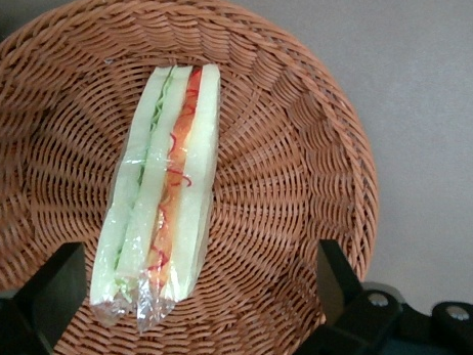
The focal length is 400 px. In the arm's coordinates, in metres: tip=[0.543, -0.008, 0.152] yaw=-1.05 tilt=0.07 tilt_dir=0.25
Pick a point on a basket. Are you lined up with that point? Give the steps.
Basket: pixel (274, 74)
Spot straight below the gripper: (235, 171)
Offset right in the picture ≈ 0.028 m
Offset up in the picture ≈ 0.073 m
Picture right, in the arm's axes = (cos(yaw), sin(yaw)) = (cos(-1.05), sin(-1.05)) = (0.498, -0.867)
Picture up, in the arm's axes = (-sin(yaw), cos(yaw)) = (0.867, 0.498)
Move = offset right × picture right + offset up × picture up = 0.028 × (0.498, -0.867) + 0.073 × (0.867, 0.498) = (0.077, 0.012) m
Target = tip + move = (0.543, -0.008) + (0.077, 0.012) = (0.620, 0.004) m
Length of the move = √(0.077² + 0.012²) = 0.078 m
Lined up (within 0.02 m)? 0.078 ≥ 0.02, so no
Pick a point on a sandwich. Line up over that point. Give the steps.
Sandwich: pixel (159, 195)
Spot straight below the gripper: (235, 171)
Offset right in the picture ≈ -0.039 m
Offset up in the picture ≈ 0.007 m (measured parallel to the ground, though from here the point appears below the landing spot)
Picture right, in the arm's axes = (cos(yaw), sin(yaw)) = (cos(-1.05), sin(-1.05)) = (0.498, -0.867)
Picture up, in the arm's axes = (-sin(yaw), cos(yaw)) = (0.867, 0.498)
Move = offset right × picture right + offset up × picture up = -0.039 × (0.498, -0.867) + 0.007 × (0.867, 0.498) = (-0.013, 0.037) m
Target = tip + move = (0.543, -0.008) + (-0.013, 0.037) = (0.530, 0.029) m
Length of the move = √((-0.013)² + 0.037²) = 0.039 m
Already lined up (within 0.02 m)? 0.039 ≥ 0.02, so no
